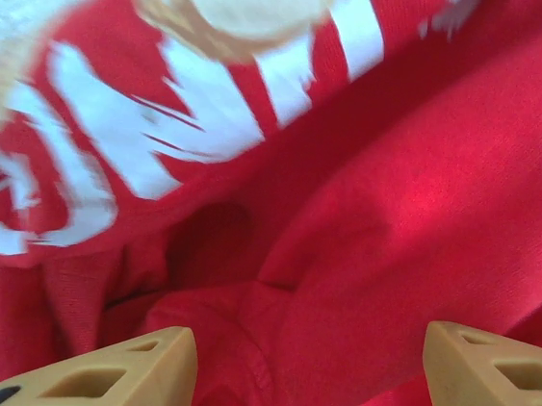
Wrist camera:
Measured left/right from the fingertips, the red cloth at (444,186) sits 3.3 cm to the right.
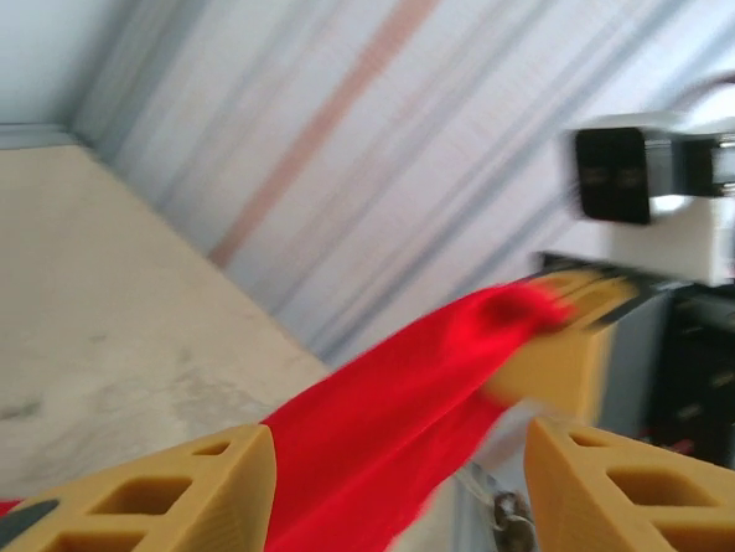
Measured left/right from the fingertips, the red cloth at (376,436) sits 0.6 cm to the left.
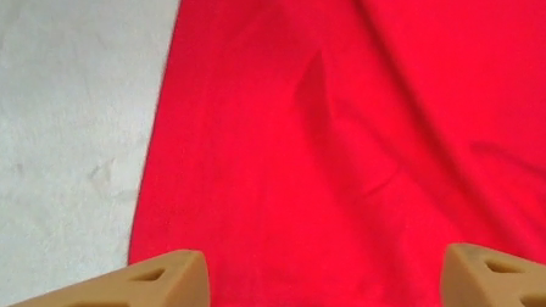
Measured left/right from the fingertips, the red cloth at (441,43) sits 6.8 cm to the right.
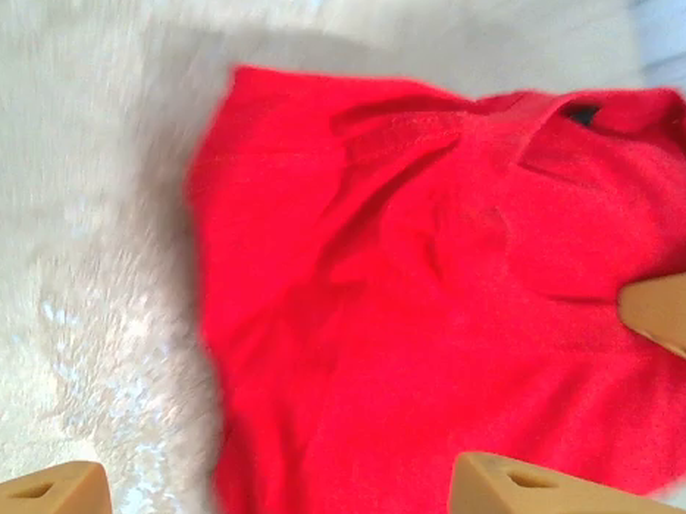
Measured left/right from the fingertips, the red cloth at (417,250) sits 4.9 cm to the right.
